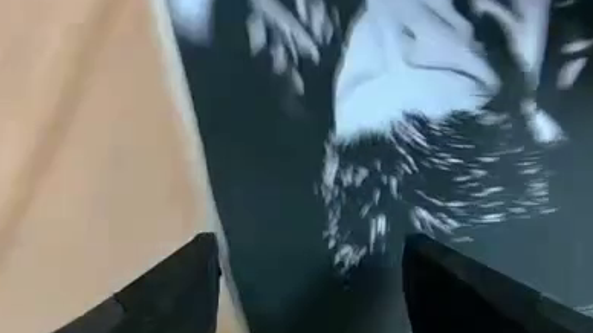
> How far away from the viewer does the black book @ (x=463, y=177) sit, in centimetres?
It's roughly 13.3 centimeters from the lens.
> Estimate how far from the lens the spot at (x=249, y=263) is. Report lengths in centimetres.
Close to 12.9 centimeters.
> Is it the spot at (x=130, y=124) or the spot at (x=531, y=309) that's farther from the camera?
The spot at (x=130, y=124) is further.
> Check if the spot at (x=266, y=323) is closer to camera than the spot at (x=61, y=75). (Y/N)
Y
